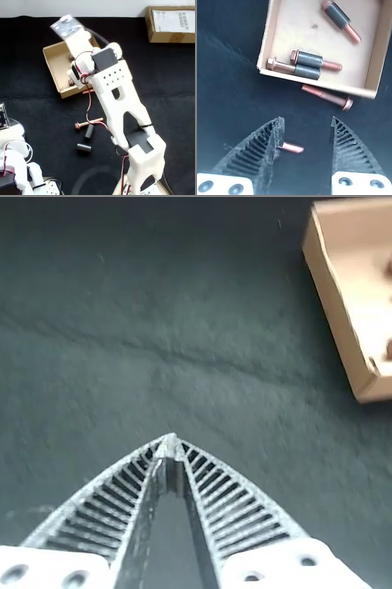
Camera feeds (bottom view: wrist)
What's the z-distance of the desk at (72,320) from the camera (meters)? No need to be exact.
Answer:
0.26
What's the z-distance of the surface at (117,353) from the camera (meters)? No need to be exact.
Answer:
0.25
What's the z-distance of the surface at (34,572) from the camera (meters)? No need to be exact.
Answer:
0.07
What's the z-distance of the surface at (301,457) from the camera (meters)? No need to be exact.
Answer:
0.23
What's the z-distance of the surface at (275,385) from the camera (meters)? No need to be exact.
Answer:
0.25
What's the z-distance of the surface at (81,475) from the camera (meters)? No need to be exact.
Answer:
0.22
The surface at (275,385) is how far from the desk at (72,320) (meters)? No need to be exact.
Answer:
0.15
